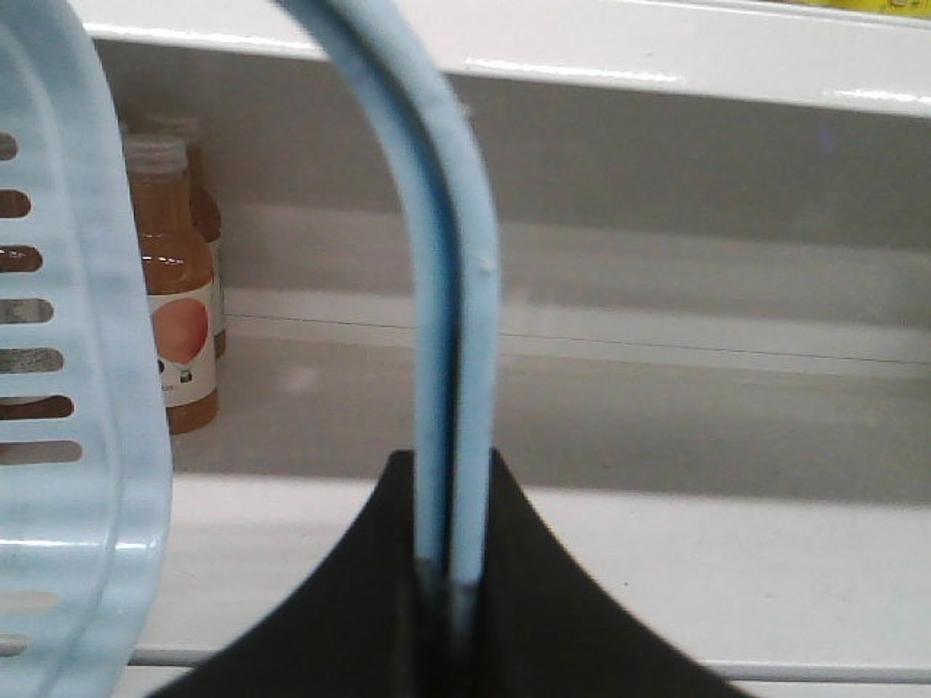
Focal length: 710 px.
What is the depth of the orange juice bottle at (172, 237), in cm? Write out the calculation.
Physical size ≈ 19.6 cm
Opposite edges: (156, 134), (202, 424)
Apparent size = √((202 - 156)² + (424 - 134)²) = 294 px
Depth = focal length · physical size / apparent size = 710 · 19.6 / 294 = 47.3 cm
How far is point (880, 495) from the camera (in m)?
0.51
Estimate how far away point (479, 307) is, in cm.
8.6
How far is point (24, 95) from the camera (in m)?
0.20
